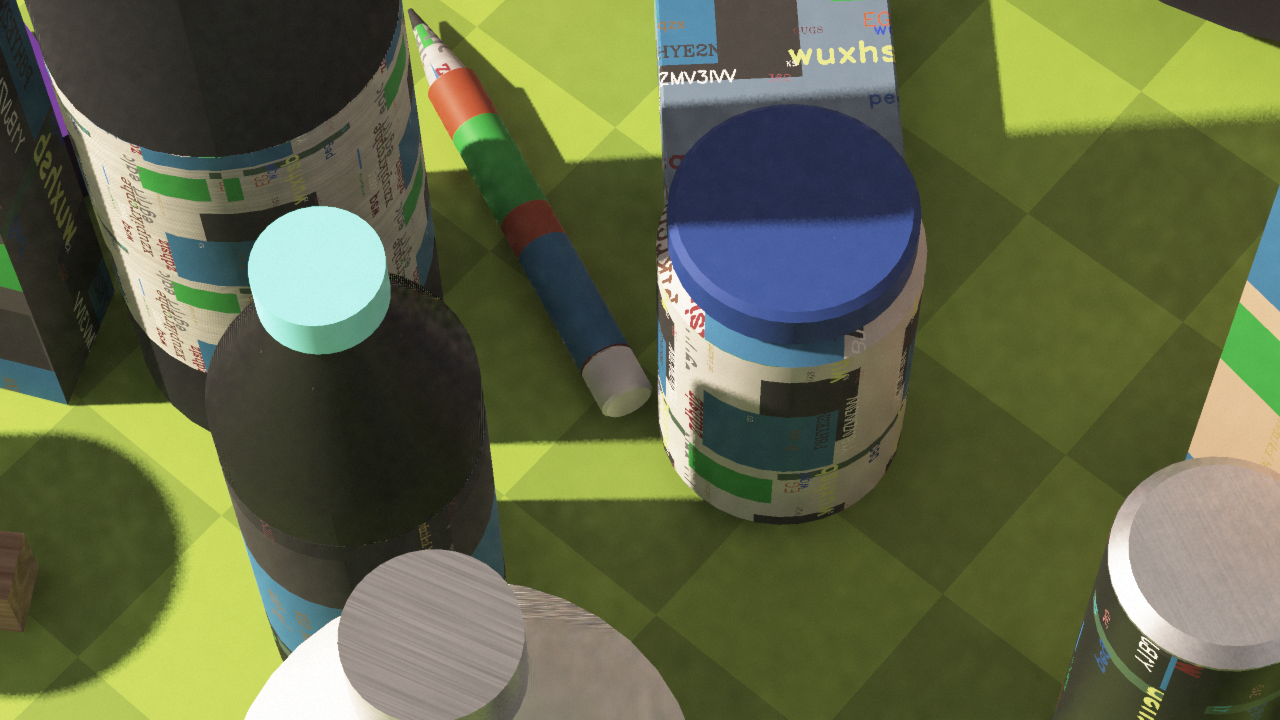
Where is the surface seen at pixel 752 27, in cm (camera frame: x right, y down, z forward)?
(3.3, -9.7, 87.3)

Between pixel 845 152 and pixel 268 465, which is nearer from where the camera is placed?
pixel 268 465

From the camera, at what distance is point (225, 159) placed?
70.5 centimetres

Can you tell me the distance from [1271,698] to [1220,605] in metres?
0.035

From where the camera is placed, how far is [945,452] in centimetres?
83.8

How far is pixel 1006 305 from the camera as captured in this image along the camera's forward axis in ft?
2.821

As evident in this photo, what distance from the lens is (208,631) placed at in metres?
0.815

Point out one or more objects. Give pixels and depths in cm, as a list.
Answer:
- jar (787, 312): 72.4 cm

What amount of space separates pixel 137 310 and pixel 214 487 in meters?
0.061

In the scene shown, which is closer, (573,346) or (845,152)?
(845,152)

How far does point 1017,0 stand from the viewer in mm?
909

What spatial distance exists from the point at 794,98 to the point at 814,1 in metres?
0.034

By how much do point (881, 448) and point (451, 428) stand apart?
160 millimetres

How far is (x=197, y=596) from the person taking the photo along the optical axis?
32.28 inches

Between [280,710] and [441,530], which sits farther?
[441,530]

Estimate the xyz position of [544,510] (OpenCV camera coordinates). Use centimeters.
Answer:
(-2.7, 4.2, 83.1)

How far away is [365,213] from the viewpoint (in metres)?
0.754

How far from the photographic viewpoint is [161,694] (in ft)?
2.646
